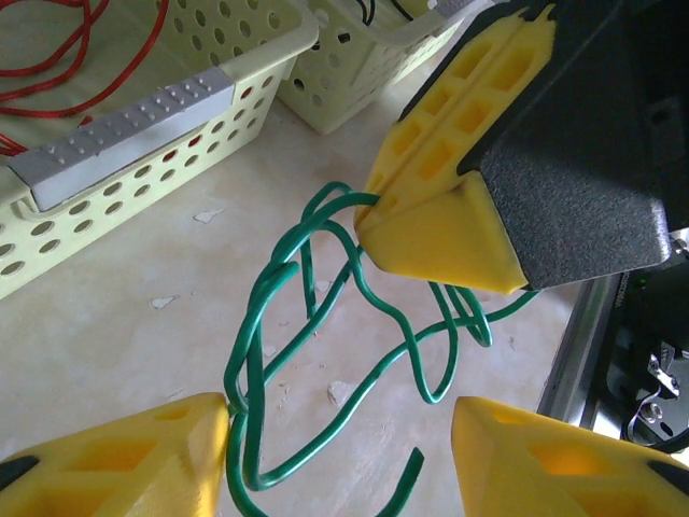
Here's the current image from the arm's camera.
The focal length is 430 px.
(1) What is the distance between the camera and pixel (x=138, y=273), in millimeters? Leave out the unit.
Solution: 198
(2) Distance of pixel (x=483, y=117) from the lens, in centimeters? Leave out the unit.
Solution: 8.6
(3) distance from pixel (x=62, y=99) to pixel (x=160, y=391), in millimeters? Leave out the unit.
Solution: 159
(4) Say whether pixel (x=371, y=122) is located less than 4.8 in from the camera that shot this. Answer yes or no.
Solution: No
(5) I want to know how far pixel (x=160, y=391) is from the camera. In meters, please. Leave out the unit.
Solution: 0.180
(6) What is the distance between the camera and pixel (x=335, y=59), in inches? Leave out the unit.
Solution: 9.0
